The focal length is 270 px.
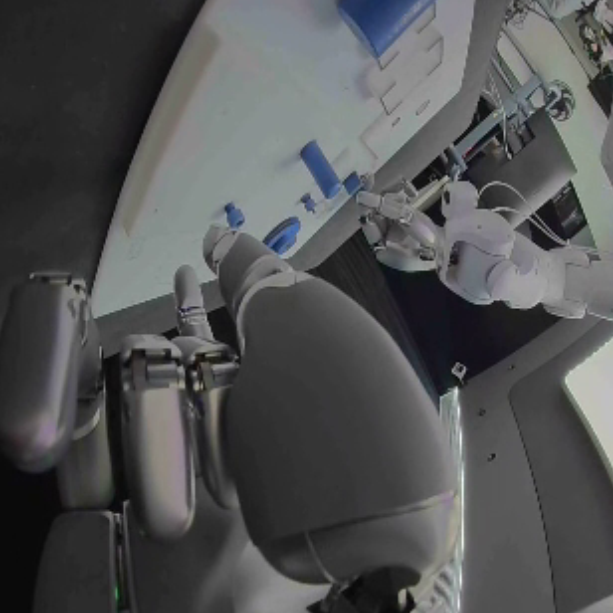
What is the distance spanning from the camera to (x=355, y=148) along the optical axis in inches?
10.94

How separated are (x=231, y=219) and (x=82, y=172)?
0.102 m

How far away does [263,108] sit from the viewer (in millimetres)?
128

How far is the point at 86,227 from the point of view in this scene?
116 millimetres

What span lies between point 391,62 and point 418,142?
34.1 centimetres

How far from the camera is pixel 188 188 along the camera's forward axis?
0.132 meters

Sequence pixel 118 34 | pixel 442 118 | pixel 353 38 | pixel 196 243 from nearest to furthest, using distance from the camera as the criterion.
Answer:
pixel 118 34
pixel 353 38
pixel 196 243
pixel 442 118

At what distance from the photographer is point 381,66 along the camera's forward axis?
158 mm

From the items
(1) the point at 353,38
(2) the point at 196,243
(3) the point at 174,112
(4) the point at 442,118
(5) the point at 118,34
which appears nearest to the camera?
(5) the point at 118,34

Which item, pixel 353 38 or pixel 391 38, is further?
pixel 353 38

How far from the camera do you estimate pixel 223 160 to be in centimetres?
13.6

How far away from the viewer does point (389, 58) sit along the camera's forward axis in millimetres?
156

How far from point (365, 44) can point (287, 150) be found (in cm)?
7.9

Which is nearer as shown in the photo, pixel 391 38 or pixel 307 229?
pixel 391 38

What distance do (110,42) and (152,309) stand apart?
0.252 meters

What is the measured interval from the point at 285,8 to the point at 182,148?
0.238 feet

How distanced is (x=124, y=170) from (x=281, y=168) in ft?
0.371

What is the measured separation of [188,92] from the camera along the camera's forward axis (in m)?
0.088

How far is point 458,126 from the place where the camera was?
1.775ft

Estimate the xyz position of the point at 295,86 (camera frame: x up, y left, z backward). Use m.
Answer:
(0.103, 0.003, -0.137)

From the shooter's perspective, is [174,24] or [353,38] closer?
[174,24]

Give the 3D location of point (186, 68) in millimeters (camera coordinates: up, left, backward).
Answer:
(78, 45, -84)

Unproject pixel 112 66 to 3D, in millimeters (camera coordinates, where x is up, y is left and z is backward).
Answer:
(77, 72, -69)
